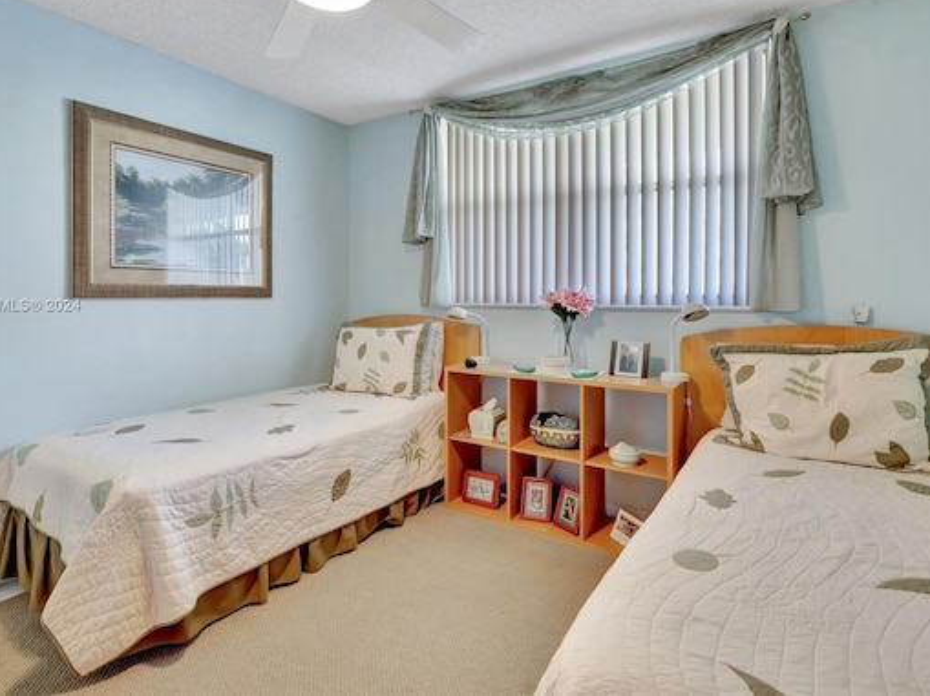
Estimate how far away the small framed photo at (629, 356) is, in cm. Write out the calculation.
Edge pixels: (609, 359), (649, 359)
Real span ≈ 18.9 cm
Span in the image = 649 - 609 = 40 px
Focal length ≈ 520 px
Depth = focal length · real span / span in the image = 520 · 18.9 / 40 = 245.7 cm
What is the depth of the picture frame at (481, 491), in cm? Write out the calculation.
Edge pixels: (481, 471), (481, 506)
Real span ≈ 19.3 cm
Span in the image = 506 - 471 = 35 px
Depth = focal length · real span / span in the image = 520 · 19.3 / 35 = 286.7 cm
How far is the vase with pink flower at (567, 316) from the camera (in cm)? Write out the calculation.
Edge pixels: (570, 288), (570, 362)
Real span ≈ 36.8 cm
Span in the image = 362 - 288 = 74 px
Depth = focal length · real span / span in the image = 520 · 36.8 / 74 = 258.6 cm
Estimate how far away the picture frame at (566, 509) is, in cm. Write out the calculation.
Edge pixels: (569, 484), (566, 531)
Real span ≈ 22.9 cm
Span in the image = √((569 - 566)² + (531 - 484)²) = 47 px
Depth = focal length · real span / span in the image = 520 · 22.9 / 47 = 253.4 cm
